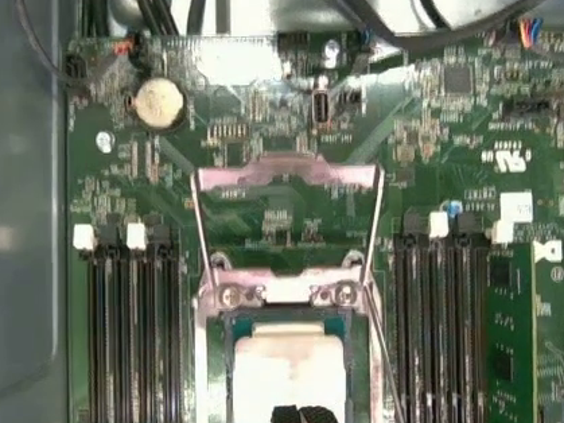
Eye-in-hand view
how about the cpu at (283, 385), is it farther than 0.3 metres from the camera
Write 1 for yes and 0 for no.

0

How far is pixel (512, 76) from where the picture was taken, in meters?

Its depth is about 0.223 metres.

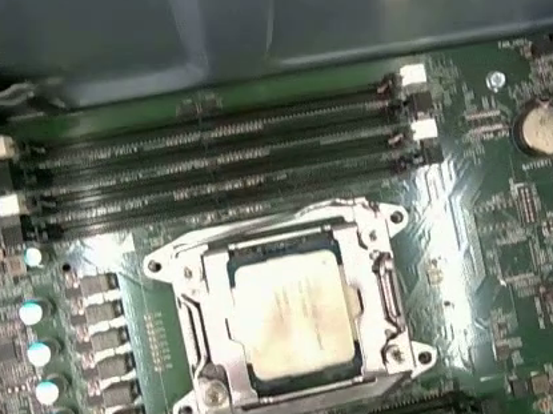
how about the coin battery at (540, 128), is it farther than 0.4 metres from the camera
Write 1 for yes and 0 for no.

0

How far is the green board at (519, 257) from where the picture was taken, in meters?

Its depth is about 0.207 metres.

